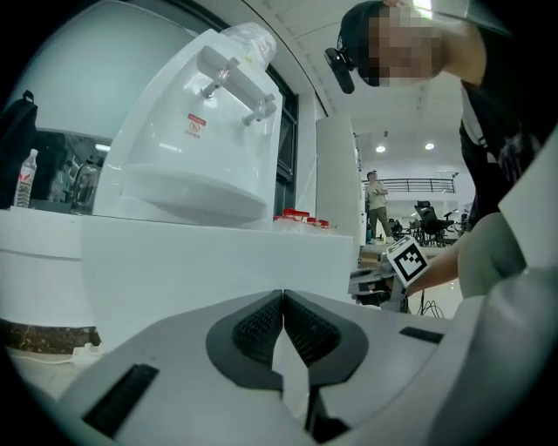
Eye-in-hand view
Of point <343, 111> and point <186, 148>, the one in front from the camera's view is point <186, 148>.
The camera is separated from point <308, 205> by 135 centimeters.
From the look of it, point <308, 206> is 135 centimeters from the camera.
